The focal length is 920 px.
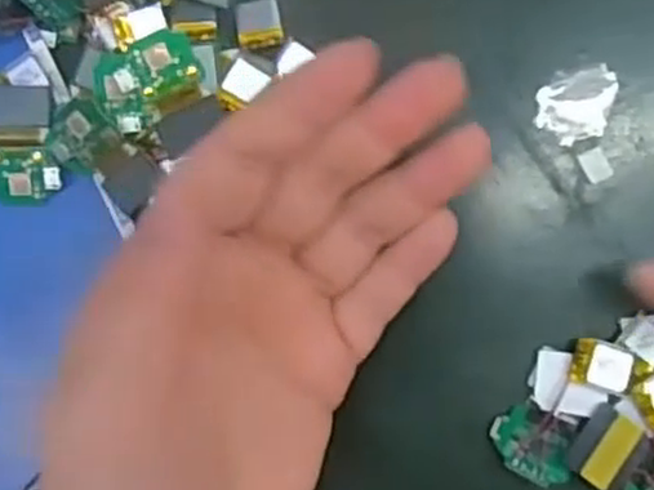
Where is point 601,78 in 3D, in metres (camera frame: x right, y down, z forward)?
(0.088, -0.054, 0.292)

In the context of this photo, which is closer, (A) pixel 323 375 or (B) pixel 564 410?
(A) pixel 323 375

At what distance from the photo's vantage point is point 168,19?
0.950 feet

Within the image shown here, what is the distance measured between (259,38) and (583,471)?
166 mm

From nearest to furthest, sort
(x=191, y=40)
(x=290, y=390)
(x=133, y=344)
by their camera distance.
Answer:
1. (x=133, y=344)
2. (x=290, y=390)
3. (x=191, y=40)

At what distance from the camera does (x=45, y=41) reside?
298mm

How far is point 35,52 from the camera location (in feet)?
0.97

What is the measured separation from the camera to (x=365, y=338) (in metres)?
0.26

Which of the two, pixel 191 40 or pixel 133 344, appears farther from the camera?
pixel 191 40

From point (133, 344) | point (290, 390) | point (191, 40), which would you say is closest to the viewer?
point (133, 344)

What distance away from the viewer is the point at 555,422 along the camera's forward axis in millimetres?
289

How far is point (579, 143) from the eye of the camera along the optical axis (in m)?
0.29

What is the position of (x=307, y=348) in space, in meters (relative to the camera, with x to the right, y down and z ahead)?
(-0.005, 0.027, 0.250)

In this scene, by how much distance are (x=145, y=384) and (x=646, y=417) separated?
0.506 ft

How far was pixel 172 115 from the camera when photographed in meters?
0.29

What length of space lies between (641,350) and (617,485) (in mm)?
41

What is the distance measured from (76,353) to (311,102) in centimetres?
8.0

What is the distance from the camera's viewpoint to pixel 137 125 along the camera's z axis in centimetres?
28.4

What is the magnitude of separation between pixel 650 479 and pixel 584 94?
118mm

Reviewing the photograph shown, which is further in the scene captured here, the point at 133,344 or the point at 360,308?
the point at 360,308

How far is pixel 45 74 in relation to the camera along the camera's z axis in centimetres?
29.5

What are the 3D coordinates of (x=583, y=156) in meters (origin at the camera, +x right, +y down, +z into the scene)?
(0.081, -0.028, 0.292)
